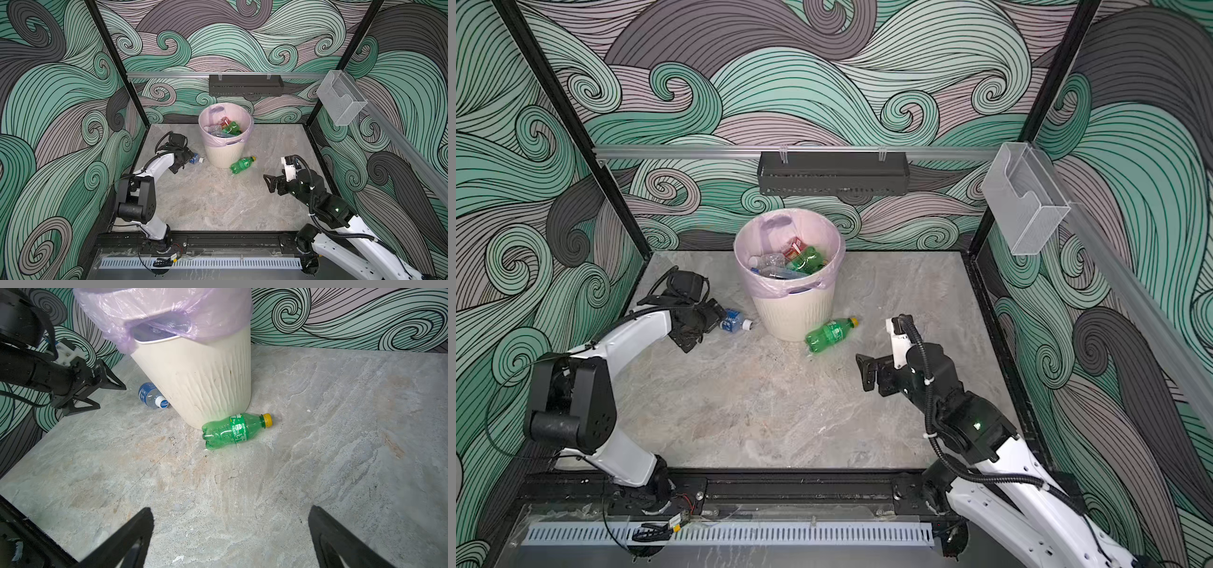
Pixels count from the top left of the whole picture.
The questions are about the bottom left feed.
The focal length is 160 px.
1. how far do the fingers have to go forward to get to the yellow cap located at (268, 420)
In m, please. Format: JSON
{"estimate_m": 0.260}
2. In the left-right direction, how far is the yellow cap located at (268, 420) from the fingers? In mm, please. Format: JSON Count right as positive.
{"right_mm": 89}
